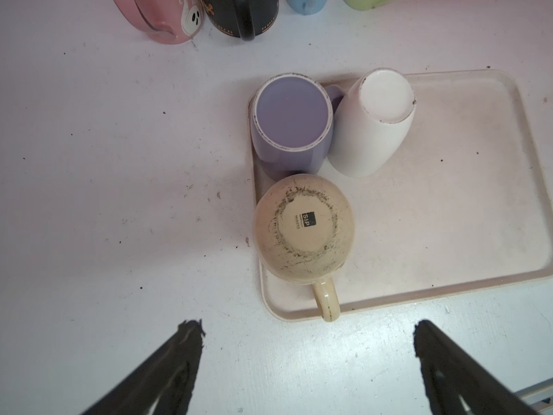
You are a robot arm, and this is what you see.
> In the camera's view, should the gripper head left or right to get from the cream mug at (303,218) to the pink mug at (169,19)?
left
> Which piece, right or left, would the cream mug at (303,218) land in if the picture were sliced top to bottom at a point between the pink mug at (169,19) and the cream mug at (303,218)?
right
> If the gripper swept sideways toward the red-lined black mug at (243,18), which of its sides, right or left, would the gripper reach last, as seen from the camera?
left
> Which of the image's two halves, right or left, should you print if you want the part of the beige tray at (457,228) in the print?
right
